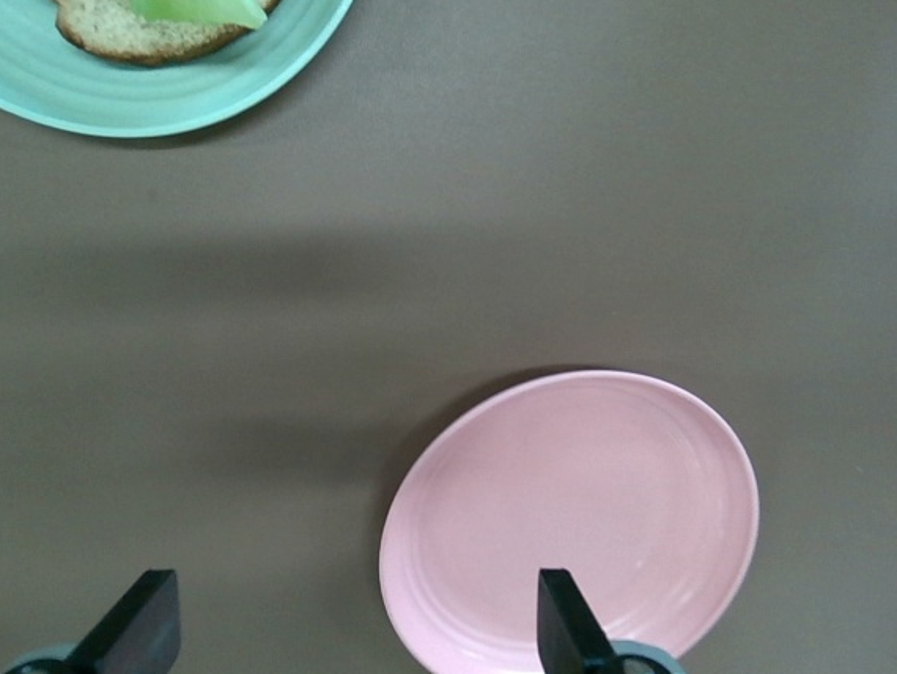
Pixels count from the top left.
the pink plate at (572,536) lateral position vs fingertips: Right: 0.105 m
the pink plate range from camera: 0.332 m
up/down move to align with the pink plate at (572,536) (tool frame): Down: 0.053 m
